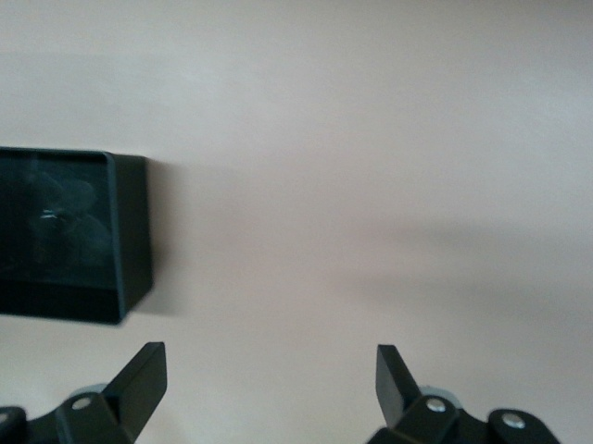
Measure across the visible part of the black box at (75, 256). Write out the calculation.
True size ≈ 25.4 cm
Edge pixels: (75, 151), (75, 319)
Size in pixels = 319 − 151 = 168 px
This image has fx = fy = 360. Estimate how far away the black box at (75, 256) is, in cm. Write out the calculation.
Distance = focal length × true size / size in pixels = 360 × 25.4 / 168 = 54.4 cm
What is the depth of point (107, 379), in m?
0.636
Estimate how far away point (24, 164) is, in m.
0.560
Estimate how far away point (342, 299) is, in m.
0.554
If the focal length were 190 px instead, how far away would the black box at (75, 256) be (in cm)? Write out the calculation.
Distance = focal length × true size / size in pixels = 190 × 25.4 / 168 = 28.7 cm
